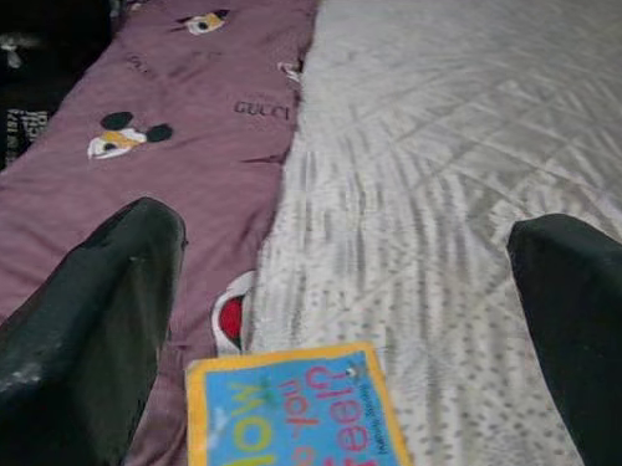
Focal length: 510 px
depth of the book at pixel <302, 429>
A: 80.1 cm
B: 46.9 cm
C: 233.8 cm
D: 136.9 cm
Answer:
B: 46.9 cm
distance the book at pixel <302, 429> and the spot at <290, 291>
A: 66.8 cm
B: 8.7 cm
C: 17.2 cm
D: 33.9 cm
Answer:
C: 17.2 cm
Of the two, the spot at <613, 215> and the spot at <157, 303>, which one is farther back?
A: the spot at <157, 303>
B: the spot at <613, 215>
Answer:
B: the spot at <613, 215>
please estimate depth for the spot at <560, 353>
A: 18.9 cm
B: 1.8 cm
C: 8.7 cm
D: 4.0 cm
Answer:
C: 8.7 cm
Compute the depth of the spot at <290, 291> in camera coordinates.
A: 13.4 cm
B: 60.0 cm
C: 126.8 cm
D: 28.4 cm
Answer:
B: 60.0 cm
The spot at <276, 233> and the spot at <193, 441>: which one is nearer to the camera?
A: the spot at <276, 233>
B: the spot at <193, 441>
Answer:
B: the spot at <193, 441>
If I'm looking through this camera, how far away is the spot at <547, 306>?
A: 14.7 cm
B: 5.5 cm
C: 9.0 cm
Answer:
C: 9.0 cm
how far the spot at <193, 441> from the spot at <547, 306>
A: 66.8 cm
B: 42.4 cm
C: 105.1 cm
D: 27.0 cm
Answer:
B: 42.4 cm
